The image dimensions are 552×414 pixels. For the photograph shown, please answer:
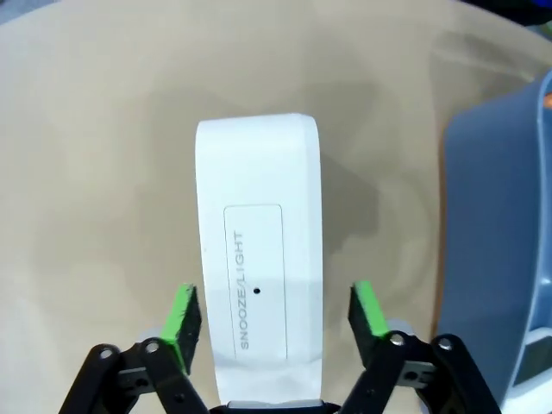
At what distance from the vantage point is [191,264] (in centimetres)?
18.5

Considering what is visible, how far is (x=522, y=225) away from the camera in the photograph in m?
0.115

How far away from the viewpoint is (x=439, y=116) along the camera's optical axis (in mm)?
189

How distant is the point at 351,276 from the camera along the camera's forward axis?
0.195 m

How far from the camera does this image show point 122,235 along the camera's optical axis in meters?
0.180

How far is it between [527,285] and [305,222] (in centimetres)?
11.1

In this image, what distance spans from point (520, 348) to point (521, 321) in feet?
0.048

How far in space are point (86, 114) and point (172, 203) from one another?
8.4 cm

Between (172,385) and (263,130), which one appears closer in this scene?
(172,385)

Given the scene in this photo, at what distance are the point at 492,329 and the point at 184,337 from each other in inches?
6.21

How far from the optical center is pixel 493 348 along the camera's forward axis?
130 mm

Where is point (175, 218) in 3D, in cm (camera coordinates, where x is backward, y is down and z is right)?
(-18.1, 0.4, -6.0)

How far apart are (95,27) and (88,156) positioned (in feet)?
0.300

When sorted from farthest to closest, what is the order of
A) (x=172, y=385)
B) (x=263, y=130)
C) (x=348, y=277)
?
(x=348, y=277) > (x=263, y=130) > (x=172, y=385)

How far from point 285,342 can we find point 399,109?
0.157 m

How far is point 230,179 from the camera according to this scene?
114 millimetres

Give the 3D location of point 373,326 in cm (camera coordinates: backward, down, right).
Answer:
(-10.9, 4.3, 3.7)

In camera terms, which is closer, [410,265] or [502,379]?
[502,379]

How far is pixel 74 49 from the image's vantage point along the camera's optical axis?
162 millimetres

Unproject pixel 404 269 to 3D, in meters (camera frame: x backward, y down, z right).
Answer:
(-0.198, 0.039, 0.087)

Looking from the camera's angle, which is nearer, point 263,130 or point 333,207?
point 263,130

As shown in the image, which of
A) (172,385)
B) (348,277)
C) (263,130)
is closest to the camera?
(172,385)

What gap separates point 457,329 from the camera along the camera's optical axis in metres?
0.172
